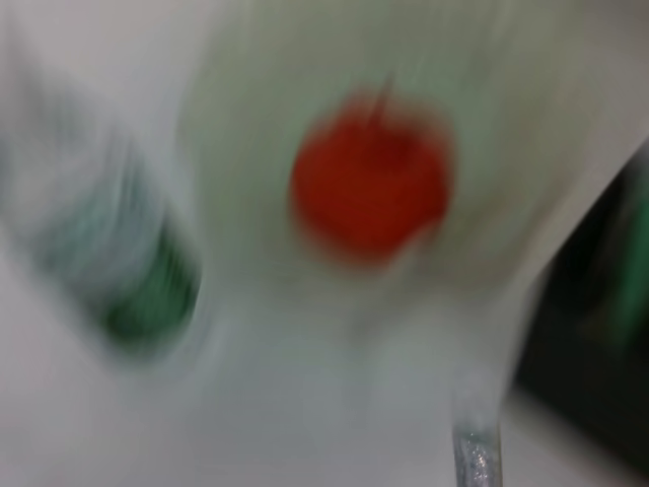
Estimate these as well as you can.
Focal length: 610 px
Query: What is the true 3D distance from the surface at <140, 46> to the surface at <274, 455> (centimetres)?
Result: 37.1
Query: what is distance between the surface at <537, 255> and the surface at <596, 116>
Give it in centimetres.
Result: 11.5
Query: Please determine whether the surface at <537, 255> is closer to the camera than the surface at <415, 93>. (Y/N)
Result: Y.
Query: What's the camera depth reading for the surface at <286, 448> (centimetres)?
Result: 33.1
